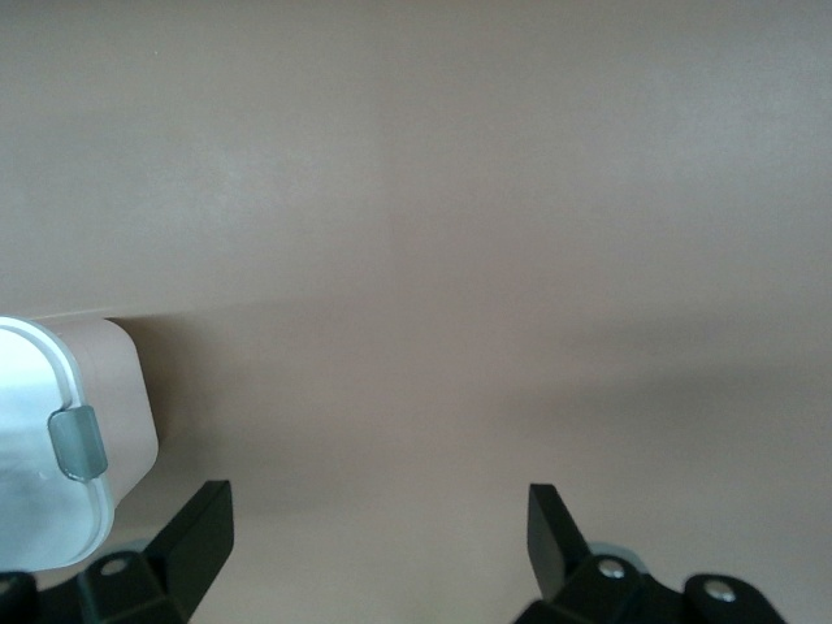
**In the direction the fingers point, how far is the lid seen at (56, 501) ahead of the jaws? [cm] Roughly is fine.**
27 cm or so.

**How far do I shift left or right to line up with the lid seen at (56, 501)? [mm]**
308 mm left or so.

